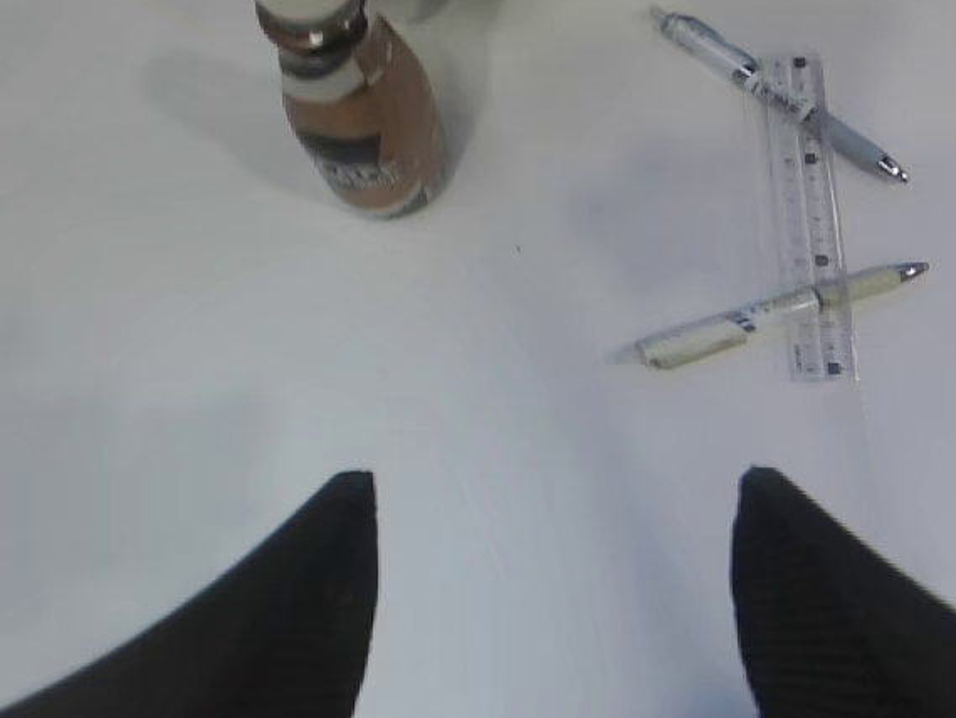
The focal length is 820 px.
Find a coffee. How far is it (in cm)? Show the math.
Position in the image: (353, 101)
Opposite edges: (281, 86), (401, 37)
Size in the image = √((401 − 281)² + (86 − 37)²) = 130 px
Actual size ≈ 4.5 cm
Depth = focal length × actual size ÷ size in the image = 820 × 4.5 ÷ 130 = 28.4 cm
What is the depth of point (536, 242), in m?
0.388
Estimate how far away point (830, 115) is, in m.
0.399
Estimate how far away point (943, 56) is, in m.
0.409
